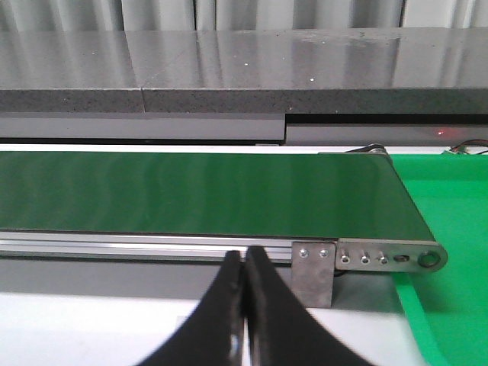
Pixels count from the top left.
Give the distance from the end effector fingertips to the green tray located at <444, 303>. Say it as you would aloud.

twenty-six centimetres

